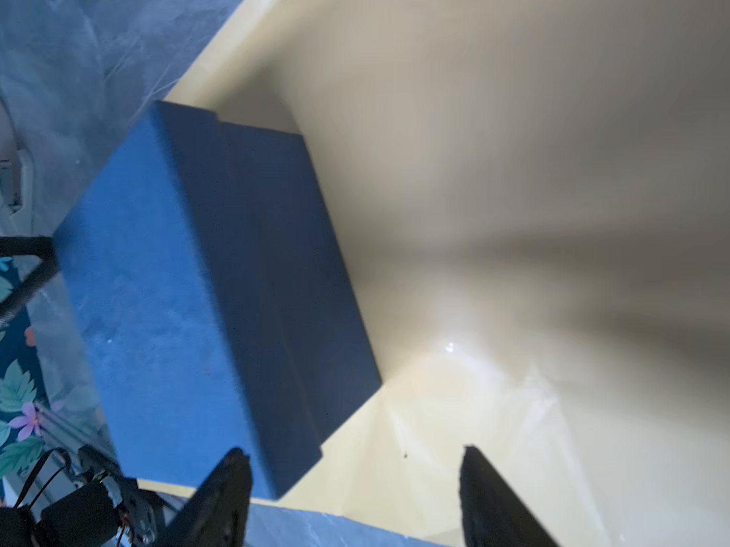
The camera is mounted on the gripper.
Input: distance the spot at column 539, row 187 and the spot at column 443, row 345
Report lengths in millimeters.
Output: About 69 mm.
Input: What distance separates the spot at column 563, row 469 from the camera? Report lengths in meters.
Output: About 0.138 m.
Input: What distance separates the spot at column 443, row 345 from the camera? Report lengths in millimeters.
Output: About 153 mm.
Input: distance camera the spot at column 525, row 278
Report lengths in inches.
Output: About 5.2 in.
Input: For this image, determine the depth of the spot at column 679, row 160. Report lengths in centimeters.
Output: About 10.5 cm.
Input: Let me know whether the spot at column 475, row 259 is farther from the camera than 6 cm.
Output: Yes.
